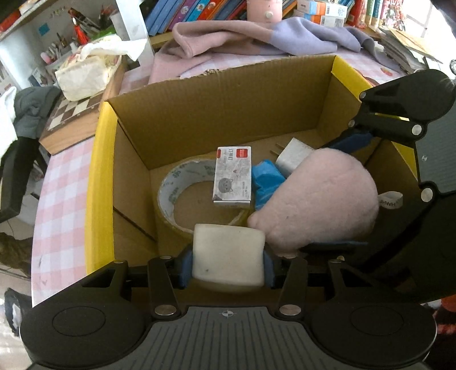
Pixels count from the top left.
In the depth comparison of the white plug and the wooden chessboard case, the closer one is the white plug.
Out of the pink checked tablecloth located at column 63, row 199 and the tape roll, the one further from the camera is the pink checked tablecloth.
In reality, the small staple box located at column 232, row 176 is 3 centimeters wide.
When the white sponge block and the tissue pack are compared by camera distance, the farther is the tissue pack.
